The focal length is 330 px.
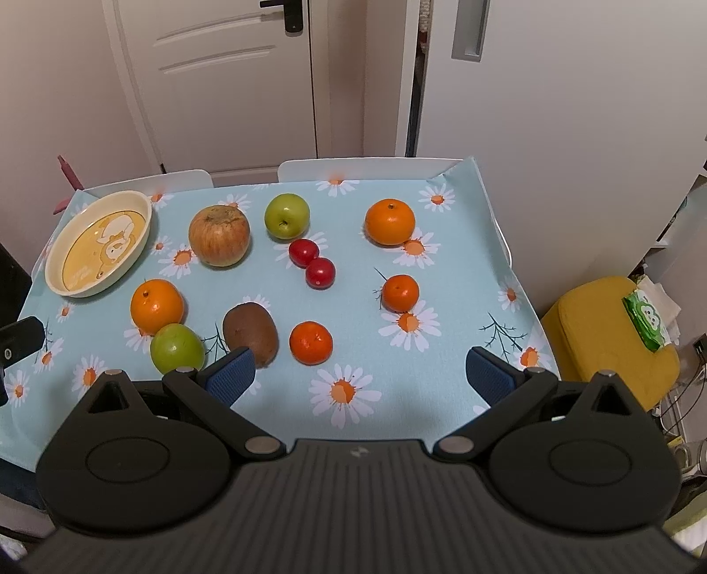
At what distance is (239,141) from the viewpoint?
129.5cm

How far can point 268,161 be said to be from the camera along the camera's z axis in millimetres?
1394

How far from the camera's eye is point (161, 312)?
283 mm

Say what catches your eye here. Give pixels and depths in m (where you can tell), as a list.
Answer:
- striped apple [219, 235]: 0.323 m
- brown kiwi [250, 328]: 0.280 m
- yellow stool [610, 340]: 0.650 m
- cream plate [55, 283]
- daisy-print blue cloth [460, 283]: 0.359 m

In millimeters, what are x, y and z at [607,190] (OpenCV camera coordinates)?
(579, -188, 587)

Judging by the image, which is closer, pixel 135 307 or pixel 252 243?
pixel 135 307

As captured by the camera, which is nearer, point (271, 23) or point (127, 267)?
point (127, 267)

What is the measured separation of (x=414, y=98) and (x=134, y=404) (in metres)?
0.51

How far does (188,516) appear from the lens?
1.37 inches

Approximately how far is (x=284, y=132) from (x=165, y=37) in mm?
680

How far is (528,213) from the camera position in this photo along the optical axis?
0.65 m

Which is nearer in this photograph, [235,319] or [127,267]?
[235,319]

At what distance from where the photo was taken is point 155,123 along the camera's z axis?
1.15m

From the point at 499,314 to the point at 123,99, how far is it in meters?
1.54

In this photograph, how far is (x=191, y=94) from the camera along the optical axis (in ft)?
3.55

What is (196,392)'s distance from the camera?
2.93 inches

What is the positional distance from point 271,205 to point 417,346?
224mm

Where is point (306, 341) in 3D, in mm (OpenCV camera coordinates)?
(-45, 61, 281)
